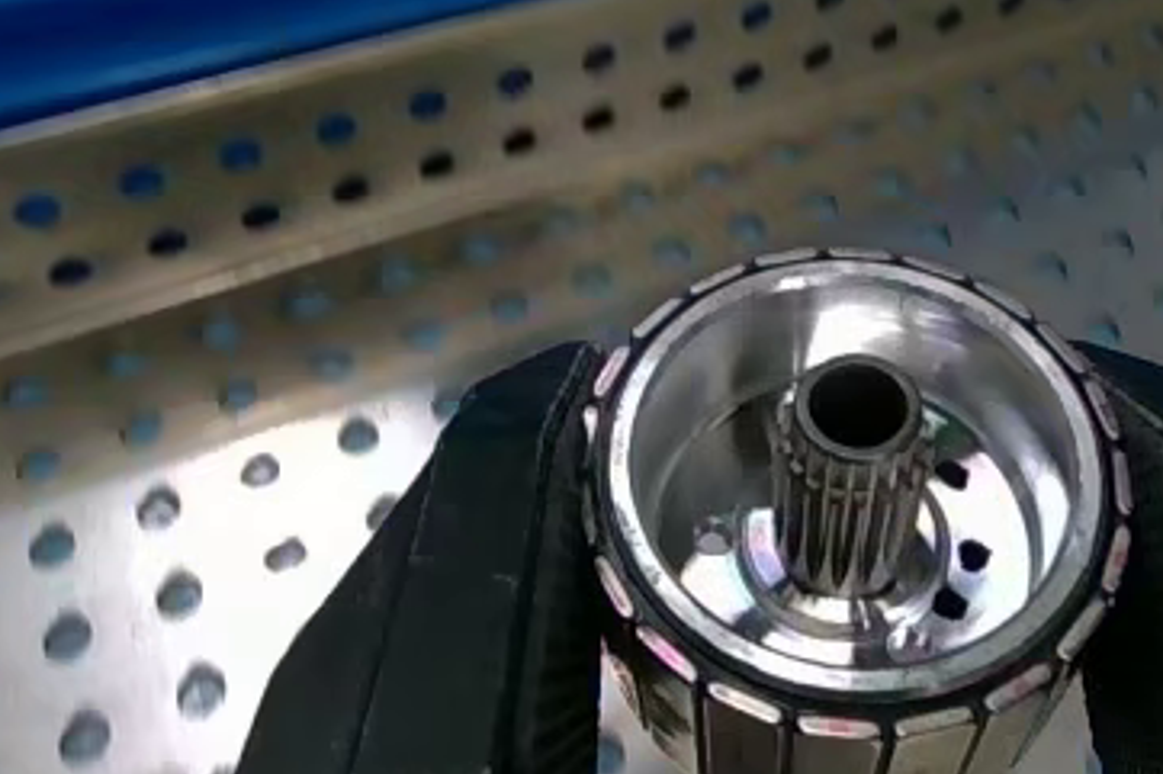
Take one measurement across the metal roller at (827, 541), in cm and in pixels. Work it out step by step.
Real size ≈ 3.2 cm
Opposite edges: (595, 541), (1126, 541)
Size in pixels = 1126 - 595 = 531 px
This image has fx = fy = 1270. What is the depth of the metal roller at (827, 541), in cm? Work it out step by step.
Depth = focal length * real size / size in pixels = 1270 * 3.2 / 531 = 7.7 cm
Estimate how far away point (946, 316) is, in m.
0.087
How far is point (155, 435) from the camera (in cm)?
19.6
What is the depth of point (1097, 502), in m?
0.077
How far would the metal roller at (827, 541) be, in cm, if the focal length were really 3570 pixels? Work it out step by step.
Depth = focal length * real size / size in pixels = 3570 * 3.2 / 531 = 21.5 cm
